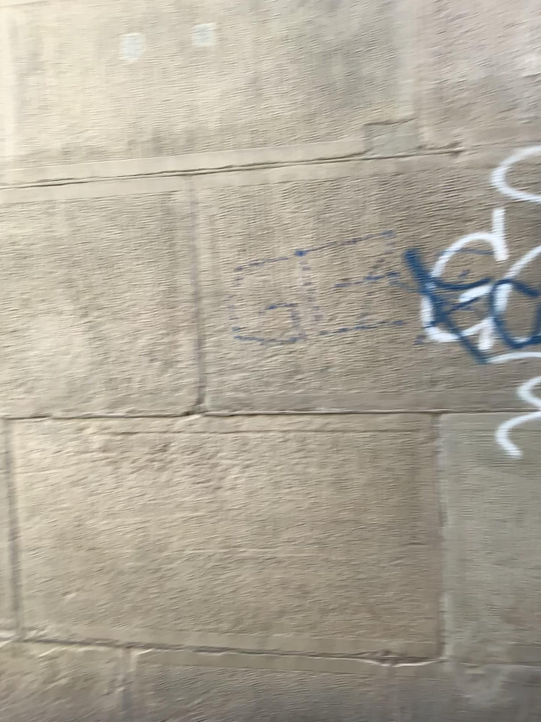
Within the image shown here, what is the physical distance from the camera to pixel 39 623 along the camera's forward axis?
2.43 metres

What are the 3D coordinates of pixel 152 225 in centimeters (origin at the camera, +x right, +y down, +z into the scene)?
(-45, -50, 225)

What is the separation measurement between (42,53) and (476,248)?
5.82 feet

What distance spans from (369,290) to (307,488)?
752mm

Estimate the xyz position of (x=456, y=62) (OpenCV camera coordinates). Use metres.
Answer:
(0.63, -1.01, 2.04)

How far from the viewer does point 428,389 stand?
2.12m

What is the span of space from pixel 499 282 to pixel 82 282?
1.53 m

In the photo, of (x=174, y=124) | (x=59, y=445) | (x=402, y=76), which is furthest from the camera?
(x=59, y=445)

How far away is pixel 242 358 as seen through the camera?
87.9 inches

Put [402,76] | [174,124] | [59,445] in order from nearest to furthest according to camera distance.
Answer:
[402,76] → [174,124] → [59,445]

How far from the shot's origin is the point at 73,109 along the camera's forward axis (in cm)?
228

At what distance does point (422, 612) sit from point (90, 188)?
78.2 inches

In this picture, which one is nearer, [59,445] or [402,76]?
[402,76]

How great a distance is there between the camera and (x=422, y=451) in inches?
84.1

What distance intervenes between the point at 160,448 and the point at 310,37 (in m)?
1.59

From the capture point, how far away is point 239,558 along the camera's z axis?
7.45ft

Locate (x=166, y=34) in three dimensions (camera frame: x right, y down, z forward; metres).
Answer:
(-0.39, -1.19, 2.20)

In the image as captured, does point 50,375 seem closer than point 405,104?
No

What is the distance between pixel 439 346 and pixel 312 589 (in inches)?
39.5

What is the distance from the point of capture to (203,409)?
2273 mm

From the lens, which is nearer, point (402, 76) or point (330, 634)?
point (402, 76)

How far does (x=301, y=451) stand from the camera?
2.21 m

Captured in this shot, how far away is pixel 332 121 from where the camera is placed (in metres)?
2.12
